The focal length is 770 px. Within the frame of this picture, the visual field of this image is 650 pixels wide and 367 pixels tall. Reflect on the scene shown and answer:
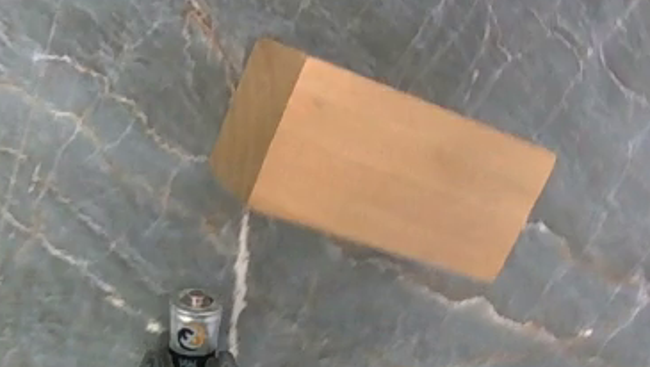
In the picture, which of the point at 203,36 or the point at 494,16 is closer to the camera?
the point at 203,36

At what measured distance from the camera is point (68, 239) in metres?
0.134

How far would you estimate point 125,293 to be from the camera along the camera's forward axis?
0.141m

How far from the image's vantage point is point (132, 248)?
0.139 m

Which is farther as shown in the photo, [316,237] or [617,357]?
[617,357]

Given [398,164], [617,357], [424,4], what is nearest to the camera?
[398,164]

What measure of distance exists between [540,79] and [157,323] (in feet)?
0.290

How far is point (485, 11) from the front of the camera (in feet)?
0.499

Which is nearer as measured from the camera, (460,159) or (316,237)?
(460,159)

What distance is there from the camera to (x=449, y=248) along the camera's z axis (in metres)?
0.135

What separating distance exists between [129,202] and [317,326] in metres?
0.049

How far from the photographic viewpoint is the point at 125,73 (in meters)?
0.129

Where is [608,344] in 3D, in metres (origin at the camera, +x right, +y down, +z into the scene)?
(0.067, 0.039, 0.193)

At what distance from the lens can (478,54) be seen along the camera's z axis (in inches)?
6.08

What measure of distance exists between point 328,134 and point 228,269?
41mm

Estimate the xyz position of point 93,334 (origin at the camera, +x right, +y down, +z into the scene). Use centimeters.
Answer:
(-4.4, 2.9, 14.1)

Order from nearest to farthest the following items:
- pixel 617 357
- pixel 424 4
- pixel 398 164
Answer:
pixel 398 164 < pixel 424 4 < pixel 617 357

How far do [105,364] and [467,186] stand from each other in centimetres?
7.5

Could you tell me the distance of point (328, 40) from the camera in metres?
0.142

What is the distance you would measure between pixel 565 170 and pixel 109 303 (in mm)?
98

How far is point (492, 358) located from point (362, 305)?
39mm

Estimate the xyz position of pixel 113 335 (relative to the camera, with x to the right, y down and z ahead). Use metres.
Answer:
(-0.041, 0.029, 0.142)

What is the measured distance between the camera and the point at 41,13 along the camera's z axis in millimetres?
121
